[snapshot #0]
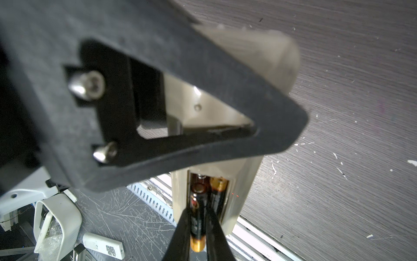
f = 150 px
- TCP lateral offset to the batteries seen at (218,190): right by 1cm
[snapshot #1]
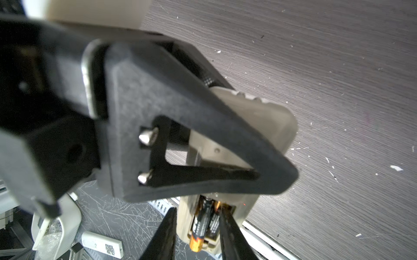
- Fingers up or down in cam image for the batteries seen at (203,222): down
